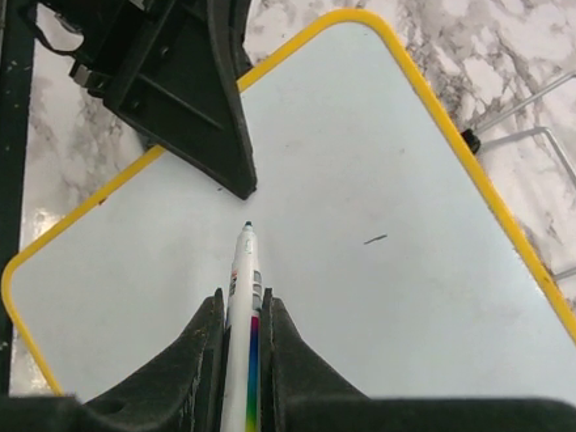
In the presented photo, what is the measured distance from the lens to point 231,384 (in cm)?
10.3

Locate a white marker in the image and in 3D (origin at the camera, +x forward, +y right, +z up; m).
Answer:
[244,320], at (0.130, -0.011, -0.027)

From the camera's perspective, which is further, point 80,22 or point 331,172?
point 80,22

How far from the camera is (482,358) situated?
0.721ft

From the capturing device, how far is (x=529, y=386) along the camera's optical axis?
0.702ft

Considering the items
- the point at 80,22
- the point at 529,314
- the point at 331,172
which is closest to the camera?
the point at 529,314

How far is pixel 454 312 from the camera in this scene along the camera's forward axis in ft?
0.73

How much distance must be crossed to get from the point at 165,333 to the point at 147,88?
0.13 metres

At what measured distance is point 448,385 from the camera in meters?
0.23

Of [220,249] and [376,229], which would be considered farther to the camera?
[220,249]

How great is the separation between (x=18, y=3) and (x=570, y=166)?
0.57 meters

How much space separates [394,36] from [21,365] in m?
0.34

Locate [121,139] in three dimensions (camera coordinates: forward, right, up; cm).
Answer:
(45.2, -14.8, 6.8)

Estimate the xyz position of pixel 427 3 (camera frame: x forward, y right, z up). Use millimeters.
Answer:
(587, 154, 236)

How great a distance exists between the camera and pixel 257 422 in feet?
0.31

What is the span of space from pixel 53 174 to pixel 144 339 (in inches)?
8.43

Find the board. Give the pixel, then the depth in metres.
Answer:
(368, 254), 0.236 metres

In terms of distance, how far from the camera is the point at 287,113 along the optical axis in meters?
0.24

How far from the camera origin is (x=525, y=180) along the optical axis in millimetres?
520
